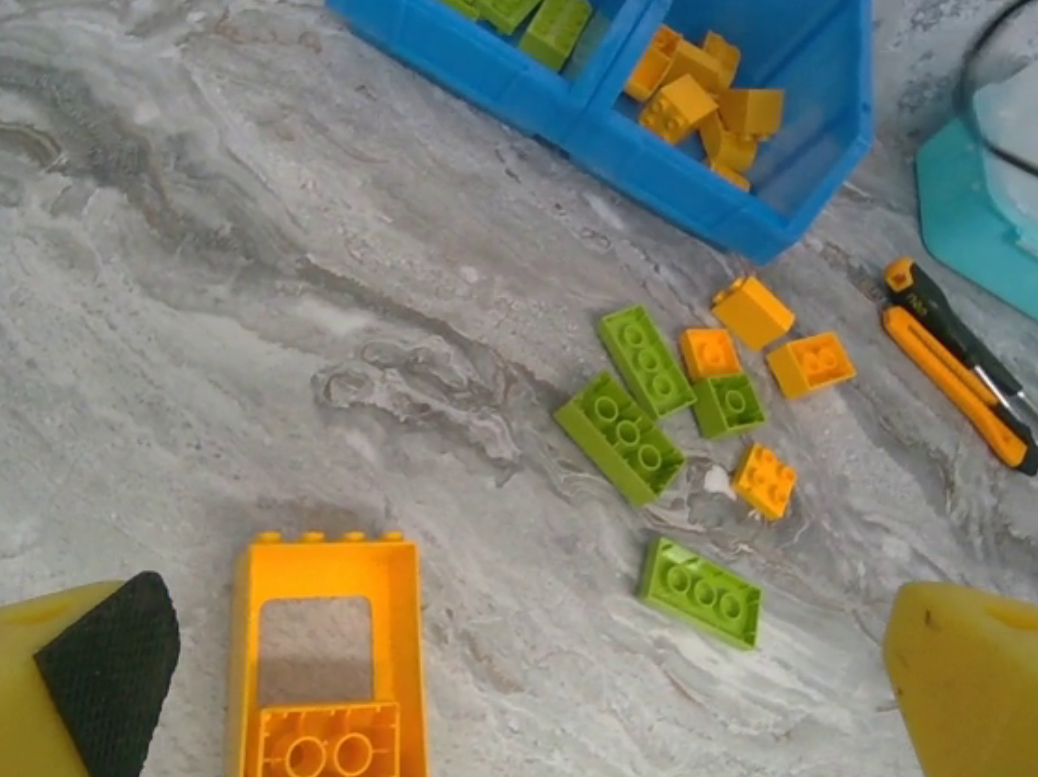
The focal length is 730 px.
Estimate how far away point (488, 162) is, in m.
0.436
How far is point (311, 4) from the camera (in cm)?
43.1
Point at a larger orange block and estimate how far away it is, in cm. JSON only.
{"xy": [291, 748], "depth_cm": 24.0}
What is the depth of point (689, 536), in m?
0.381
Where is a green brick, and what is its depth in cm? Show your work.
Pixel: (601, 417)
Opposite edges: (580, 395), (664, 487)
Apparent span = sqrt((664 - 580)^2 + (487 - 395)^2) = 125 px
Actual span: about 6.3 cm
Depth = focal length * actual span / apparent span = 730 * 6.3 / 125 = 36.8 cm
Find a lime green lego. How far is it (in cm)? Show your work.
Pixel: (635, 342)
Opposite edges: (616, 312), (674, 412)
Apparent span = sqrt((674 - 616)^2 + (412 - 312)^2) = 116 px
Actual span: about 6.4 cm
Depth = focal length * actual span / apparent span = 730 * 6.4 / 116 = 40.3 cm
